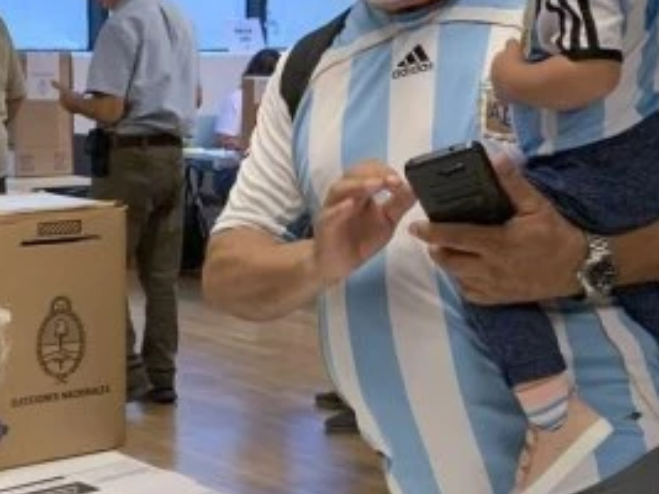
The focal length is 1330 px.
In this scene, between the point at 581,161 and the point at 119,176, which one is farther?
the point at 119,176

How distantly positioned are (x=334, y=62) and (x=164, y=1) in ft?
11.0

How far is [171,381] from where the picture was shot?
4814 mm

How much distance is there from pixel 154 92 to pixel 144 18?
263 mm

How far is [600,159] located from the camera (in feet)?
4.48

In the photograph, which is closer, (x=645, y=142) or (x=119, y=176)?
(x=645, y=142)

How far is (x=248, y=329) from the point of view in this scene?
6.08 meters

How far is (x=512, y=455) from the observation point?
1.35 m

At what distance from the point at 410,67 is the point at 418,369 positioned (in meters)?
0.31

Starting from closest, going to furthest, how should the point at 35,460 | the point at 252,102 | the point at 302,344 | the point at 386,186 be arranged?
the point at 386,186, the point at 35,460, the point at 302,344, the point at 252,102

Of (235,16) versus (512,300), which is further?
(235,16)

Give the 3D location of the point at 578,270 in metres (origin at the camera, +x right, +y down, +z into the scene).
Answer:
(0.24, 0.02, 1.31)

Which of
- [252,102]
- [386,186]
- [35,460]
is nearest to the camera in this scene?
[386,186]

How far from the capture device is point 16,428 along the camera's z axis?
7.45ft

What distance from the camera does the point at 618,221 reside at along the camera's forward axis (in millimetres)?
1333

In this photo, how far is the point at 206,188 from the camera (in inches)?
307

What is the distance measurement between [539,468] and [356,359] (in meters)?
0.21

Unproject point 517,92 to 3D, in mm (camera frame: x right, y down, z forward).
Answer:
(179, -149, 1305)

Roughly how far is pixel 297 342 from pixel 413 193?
15.1ft

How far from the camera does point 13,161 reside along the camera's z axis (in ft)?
19.2

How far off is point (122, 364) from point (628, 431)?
1.35 m

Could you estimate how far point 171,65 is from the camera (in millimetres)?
4667

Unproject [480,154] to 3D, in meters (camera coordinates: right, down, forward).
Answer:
(0.14, -0.08, 1.23)
